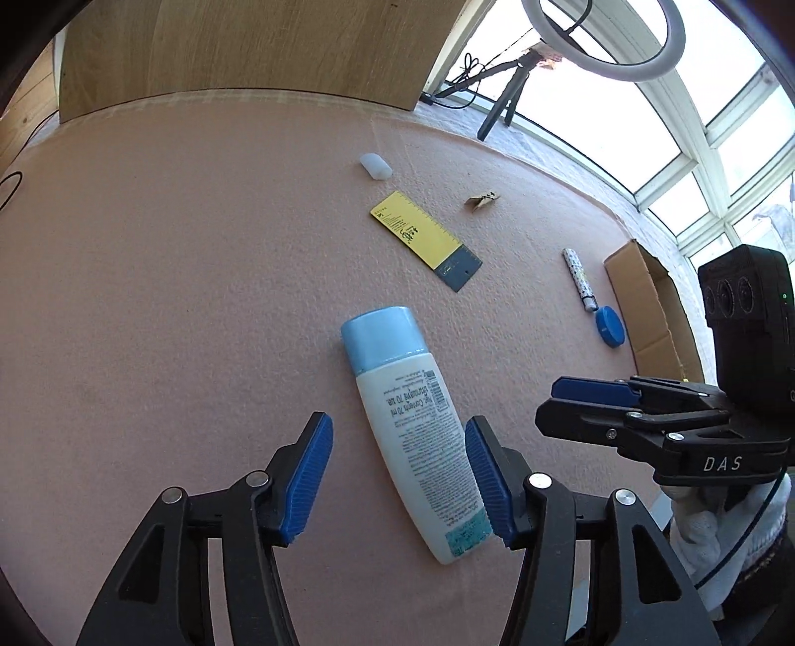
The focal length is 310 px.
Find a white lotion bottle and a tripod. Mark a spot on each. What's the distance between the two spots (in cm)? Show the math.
White lotion bottle: at (412, 423), depth ≈ 14.4 cm
Tripod: at (502, 104), depth ≈ 35.1 cm
Difference in the image plane ≈ 43.3 cm
Depth difference = 35.1 − 14.4 = 20.7 cm
Straight-line distance = √(difference in the image plane² + depth difference²) = √(43.3² + 20.7²) = 48.0 cm
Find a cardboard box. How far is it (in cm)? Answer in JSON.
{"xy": [651, 308], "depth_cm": 28.7}
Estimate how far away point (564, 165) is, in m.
0.54
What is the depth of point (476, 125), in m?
0.42
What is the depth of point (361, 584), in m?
0.12
